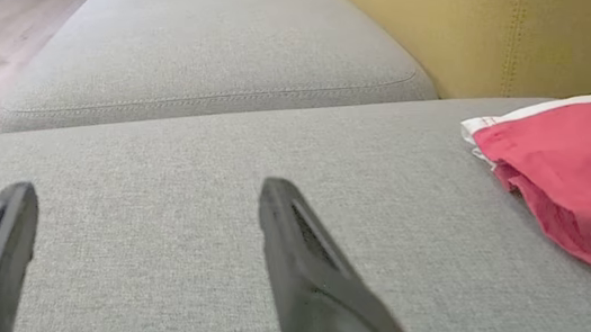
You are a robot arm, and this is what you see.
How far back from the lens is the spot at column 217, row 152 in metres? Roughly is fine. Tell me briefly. About 0.41m from the camera.
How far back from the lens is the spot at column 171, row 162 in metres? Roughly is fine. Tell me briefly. About 0.39m from the camera.
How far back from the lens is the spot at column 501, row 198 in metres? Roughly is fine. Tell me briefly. About 0.36m from the camera.
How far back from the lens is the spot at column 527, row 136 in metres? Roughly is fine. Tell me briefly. About 0.38m from the camera.
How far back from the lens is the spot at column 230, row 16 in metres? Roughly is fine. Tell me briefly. About 0.84m from the camera.
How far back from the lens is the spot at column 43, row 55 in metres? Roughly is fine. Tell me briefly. About 0.76m from the camera.
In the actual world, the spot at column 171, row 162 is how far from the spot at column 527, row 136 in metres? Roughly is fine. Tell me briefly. My estimate is 0.22m.
